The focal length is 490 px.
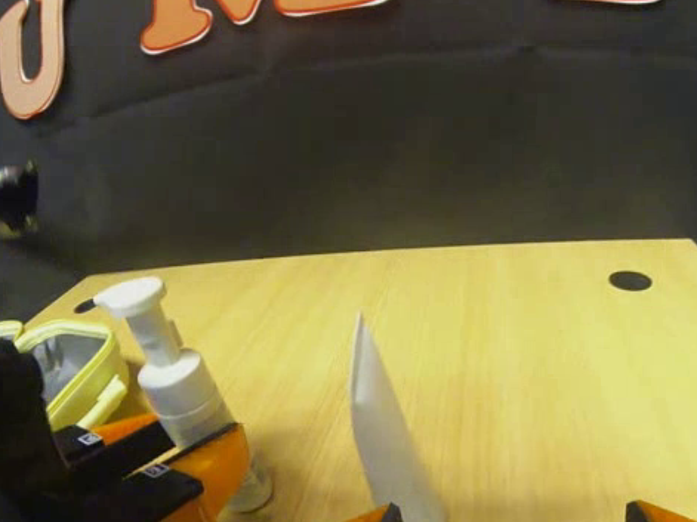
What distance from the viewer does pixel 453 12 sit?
47.4 cm

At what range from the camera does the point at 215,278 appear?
72.3cm

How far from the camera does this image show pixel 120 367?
1.487ft

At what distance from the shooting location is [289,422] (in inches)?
15.02

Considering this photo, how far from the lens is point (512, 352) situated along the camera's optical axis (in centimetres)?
40.6

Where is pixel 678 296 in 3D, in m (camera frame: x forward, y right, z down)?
(0.425, 0.356, 0.039)

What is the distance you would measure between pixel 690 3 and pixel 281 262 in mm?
697

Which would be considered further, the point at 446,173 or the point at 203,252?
the point at 203,252

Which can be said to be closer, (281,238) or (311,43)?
(311,43)

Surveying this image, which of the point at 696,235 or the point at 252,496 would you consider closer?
the point at 252,496

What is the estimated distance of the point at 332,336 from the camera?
496mm

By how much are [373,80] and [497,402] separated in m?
0.436

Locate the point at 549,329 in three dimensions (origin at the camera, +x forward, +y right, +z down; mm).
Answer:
(426, 194, 75)

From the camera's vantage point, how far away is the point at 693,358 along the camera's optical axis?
32.5cm

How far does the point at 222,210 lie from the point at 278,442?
1.439 ft

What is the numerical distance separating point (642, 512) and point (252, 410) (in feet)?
1.164

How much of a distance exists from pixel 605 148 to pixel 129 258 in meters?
0.767

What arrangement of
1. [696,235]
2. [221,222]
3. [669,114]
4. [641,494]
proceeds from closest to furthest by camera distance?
[641,494] < [669,114] < [696,235] < [221,222]

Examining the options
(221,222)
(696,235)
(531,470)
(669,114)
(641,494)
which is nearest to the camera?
(641,494)

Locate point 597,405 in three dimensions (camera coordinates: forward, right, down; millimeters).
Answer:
(312, 187, 128)

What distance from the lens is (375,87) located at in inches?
21.55

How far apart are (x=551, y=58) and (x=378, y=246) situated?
0.367 metres

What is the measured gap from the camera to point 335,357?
461mm
